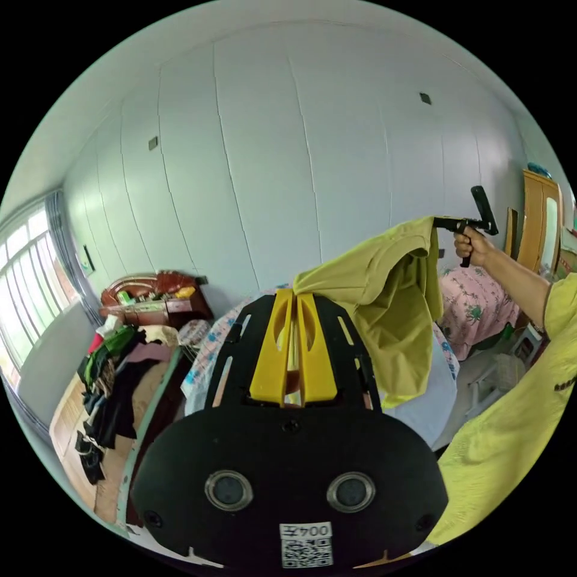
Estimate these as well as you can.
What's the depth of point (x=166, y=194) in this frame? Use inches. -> 46.9 inches
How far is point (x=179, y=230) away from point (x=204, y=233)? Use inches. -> 11.9 inches
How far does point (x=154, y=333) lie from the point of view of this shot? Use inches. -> 62.5 inches
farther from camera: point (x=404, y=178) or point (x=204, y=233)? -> Point (x=204, y=233)
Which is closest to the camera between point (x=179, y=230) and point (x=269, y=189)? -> Point (x=269, y=189)
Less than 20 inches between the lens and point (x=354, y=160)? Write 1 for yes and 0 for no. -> 0
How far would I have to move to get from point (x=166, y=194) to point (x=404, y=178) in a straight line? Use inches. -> 84.6 inches
